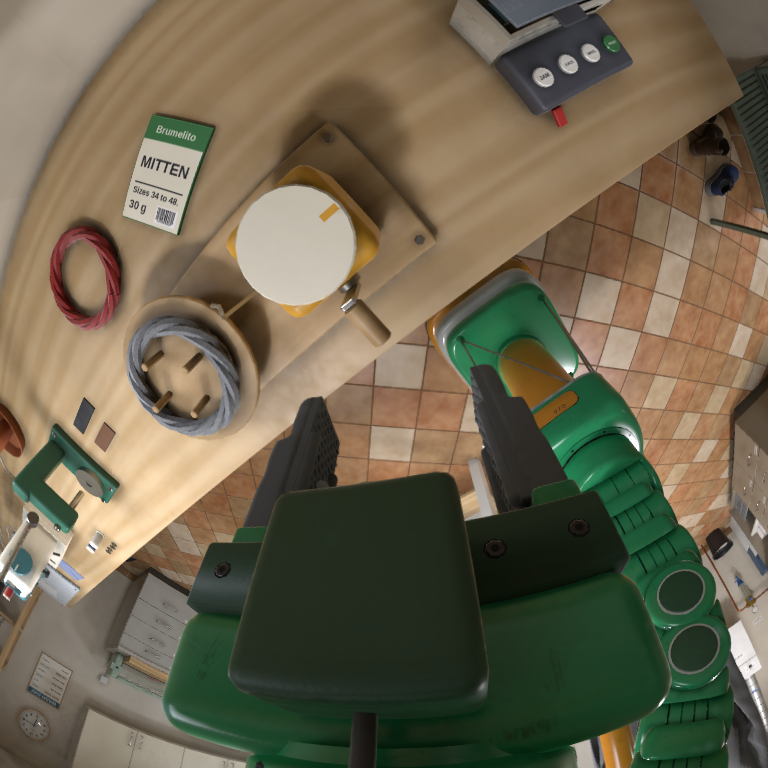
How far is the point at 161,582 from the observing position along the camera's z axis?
2376mm

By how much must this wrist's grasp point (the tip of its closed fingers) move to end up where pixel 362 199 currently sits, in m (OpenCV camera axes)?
(-0.030, -0.205, 0.179)

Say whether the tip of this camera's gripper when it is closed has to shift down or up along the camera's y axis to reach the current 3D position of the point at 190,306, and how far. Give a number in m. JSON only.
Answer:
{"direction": "up", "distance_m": 0.096}

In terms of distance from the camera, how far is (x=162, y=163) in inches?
12.16

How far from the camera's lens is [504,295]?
101.3cm

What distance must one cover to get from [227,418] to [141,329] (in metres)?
0.148

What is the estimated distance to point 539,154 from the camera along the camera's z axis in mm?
315

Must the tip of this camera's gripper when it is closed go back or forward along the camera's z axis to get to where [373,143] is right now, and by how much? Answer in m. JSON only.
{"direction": "forward", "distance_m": 0.161}

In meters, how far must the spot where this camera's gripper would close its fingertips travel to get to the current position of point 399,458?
1.579

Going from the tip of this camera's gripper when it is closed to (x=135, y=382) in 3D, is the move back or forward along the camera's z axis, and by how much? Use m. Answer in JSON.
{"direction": "forward", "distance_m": 0.208}

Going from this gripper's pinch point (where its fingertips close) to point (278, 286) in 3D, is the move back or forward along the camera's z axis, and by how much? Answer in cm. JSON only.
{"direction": "forward", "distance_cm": 10.3}

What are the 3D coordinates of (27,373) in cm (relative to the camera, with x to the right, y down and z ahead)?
(-72.9, -2.1, 45.7)

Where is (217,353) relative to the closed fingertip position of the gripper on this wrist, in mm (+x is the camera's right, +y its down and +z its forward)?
(-185, -43, 189)

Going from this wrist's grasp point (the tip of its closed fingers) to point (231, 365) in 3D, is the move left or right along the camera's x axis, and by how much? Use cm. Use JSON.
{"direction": "left", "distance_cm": 17.3}

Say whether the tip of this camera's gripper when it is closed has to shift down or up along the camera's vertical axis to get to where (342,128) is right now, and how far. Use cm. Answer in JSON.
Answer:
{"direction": "up", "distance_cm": 28.6}

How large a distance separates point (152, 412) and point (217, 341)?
148 mm

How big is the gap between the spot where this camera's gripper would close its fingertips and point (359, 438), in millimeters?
1504

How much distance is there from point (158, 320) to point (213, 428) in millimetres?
145

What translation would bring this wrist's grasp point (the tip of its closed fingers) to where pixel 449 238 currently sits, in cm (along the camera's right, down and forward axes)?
(6.6, -17.5, 21.3)

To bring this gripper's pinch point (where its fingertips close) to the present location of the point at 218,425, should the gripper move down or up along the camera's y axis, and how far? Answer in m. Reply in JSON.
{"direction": "down", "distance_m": 0.039}
